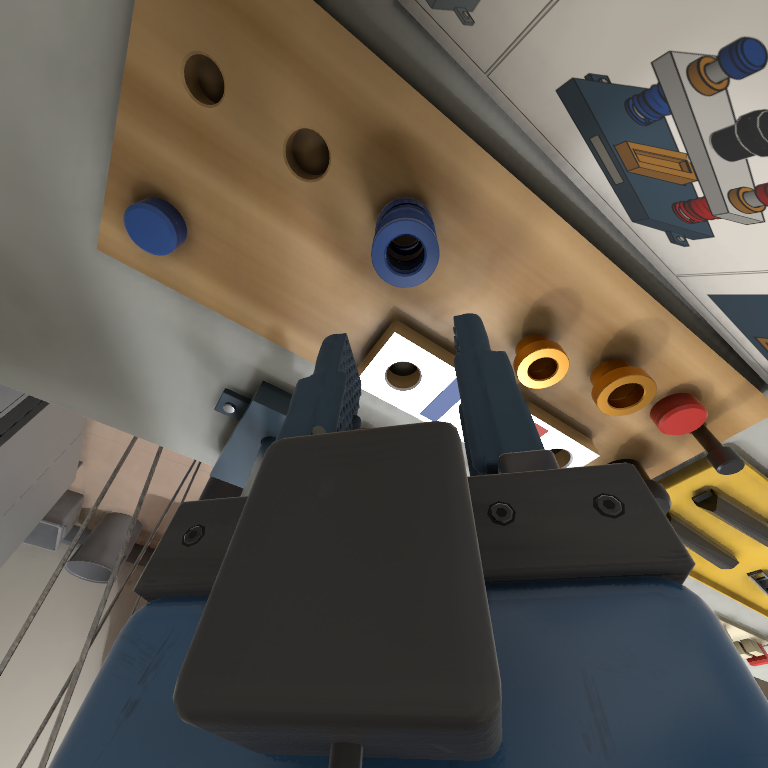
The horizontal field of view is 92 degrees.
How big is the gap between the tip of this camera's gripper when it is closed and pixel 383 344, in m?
0.07

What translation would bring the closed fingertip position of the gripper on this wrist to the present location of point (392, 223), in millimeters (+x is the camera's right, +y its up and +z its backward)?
(-5, 53, 5)

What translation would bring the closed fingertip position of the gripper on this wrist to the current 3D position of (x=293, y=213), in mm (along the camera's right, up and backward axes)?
(-56, 75, -34)

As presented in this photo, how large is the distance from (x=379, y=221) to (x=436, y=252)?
4.1 cm

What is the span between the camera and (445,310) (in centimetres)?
22.3

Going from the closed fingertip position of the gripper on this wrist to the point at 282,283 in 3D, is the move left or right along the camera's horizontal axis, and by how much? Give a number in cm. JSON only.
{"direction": "left", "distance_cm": 6.8}

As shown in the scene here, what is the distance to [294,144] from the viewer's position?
184 millimetres

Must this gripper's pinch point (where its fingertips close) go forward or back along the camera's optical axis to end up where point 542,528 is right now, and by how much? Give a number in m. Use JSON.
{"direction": "back", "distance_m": 0.096}

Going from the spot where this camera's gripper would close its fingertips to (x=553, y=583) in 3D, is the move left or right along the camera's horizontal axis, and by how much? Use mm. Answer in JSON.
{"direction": "right", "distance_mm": 17}

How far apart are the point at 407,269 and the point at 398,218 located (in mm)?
26

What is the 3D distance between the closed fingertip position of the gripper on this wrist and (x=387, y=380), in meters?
0.08

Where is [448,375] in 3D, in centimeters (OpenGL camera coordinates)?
(4.1, 0.5, -23.3)

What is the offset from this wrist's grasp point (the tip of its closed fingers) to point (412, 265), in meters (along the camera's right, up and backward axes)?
(0.005, 0.042, -0.016)

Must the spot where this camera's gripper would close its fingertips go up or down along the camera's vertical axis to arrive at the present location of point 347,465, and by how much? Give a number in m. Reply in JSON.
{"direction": "down", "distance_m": 0.025}

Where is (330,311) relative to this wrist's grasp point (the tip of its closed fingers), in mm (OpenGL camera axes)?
(-42, 31, -69)

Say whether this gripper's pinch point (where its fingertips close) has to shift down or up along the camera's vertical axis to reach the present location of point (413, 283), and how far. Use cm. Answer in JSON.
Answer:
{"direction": "up", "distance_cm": 3.2}

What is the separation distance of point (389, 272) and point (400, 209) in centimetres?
3.1

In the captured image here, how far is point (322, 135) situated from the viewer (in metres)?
0.17

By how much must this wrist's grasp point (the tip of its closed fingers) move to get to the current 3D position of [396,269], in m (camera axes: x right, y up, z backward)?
(-0.003, 0.039, -0.013)

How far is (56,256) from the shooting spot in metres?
0.23
